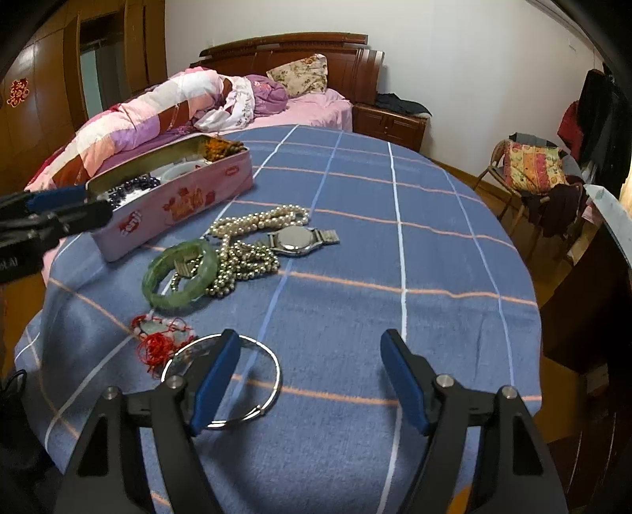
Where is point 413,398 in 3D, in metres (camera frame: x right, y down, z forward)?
(0.037, 0.045, 0.071)

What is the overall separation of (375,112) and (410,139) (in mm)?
316

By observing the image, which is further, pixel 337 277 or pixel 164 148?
pixel 164 148

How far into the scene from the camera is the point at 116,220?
167 millimetres

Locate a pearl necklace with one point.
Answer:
(260, 219)

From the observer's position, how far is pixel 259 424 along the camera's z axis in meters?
0.110

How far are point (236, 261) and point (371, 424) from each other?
14.8 cm

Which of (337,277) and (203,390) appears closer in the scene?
(203,390)

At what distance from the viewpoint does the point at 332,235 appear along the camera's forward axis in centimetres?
21.6

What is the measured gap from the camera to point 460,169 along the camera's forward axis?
1689 millimetres

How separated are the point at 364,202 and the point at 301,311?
0.156m

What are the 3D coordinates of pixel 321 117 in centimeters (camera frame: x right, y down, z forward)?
(7.3, -84.5, 114.7)

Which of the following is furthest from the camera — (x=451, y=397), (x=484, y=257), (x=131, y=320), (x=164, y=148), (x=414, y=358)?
(x=164, y=148)

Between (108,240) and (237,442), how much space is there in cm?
20.4

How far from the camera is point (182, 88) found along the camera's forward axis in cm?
73.3

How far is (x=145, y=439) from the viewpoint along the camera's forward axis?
0.090m

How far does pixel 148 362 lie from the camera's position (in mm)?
118

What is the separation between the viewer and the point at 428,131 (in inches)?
63.28
